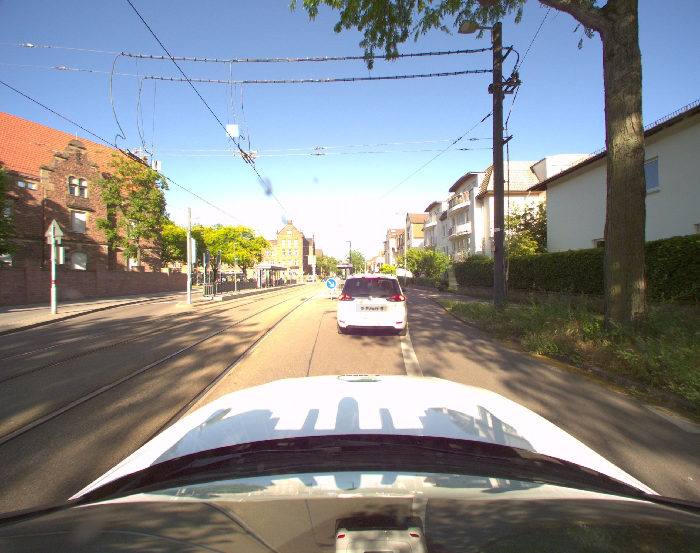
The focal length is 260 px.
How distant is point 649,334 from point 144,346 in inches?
395

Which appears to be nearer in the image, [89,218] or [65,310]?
[65,310]

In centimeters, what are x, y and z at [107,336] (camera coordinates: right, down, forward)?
(-698, 172, 739)

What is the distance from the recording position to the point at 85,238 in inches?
1223

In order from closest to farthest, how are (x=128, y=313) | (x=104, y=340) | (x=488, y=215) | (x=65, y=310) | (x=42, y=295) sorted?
(x=104, y=340) < (x=128, y=313) < (x=65, y=310) < (x=42, y=295) < (x=488, y=215)

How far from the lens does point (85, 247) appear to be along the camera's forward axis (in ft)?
102

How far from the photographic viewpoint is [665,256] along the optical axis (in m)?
6.57

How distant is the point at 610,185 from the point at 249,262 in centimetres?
5530

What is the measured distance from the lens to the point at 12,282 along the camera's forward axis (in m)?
14.5

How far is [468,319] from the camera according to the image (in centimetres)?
891

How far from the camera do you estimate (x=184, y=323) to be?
30.5ft

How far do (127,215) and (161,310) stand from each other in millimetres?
26401

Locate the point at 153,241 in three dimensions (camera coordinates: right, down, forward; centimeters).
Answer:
(-2906, -480, 3779)

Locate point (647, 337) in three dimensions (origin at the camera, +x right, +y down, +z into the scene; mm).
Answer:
(4639, 974, 4152)

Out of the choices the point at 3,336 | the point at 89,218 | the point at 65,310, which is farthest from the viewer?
the point at 89,218

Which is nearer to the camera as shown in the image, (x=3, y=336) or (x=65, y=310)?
(x=3, y=336)

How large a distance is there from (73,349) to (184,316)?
4947 mm

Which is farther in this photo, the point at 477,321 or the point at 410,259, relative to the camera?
the point at 410,259

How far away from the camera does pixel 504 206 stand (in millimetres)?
8652

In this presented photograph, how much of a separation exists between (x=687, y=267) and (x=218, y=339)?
11.5 meters

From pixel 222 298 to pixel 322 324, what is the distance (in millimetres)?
12255

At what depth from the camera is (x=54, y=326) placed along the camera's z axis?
9.26 meters

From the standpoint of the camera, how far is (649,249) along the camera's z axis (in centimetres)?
723
